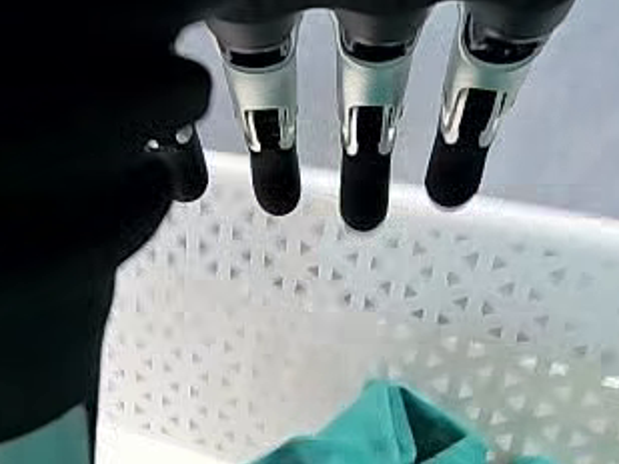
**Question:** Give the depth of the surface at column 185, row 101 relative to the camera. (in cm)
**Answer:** 6.4 centimeters

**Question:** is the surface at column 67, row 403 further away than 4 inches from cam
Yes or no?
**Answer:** no

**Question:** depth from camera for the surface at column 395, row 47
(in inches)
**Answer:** 5.3 inches

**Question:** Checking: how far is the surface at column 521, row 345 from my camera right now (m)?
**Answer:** 0.239 meters

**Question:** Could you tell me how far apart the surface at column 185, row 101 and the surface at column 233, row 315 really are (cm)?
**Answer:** 22.4 centimeters

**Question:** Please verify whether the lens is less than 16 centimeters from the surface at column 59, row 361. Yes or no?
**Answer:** yes

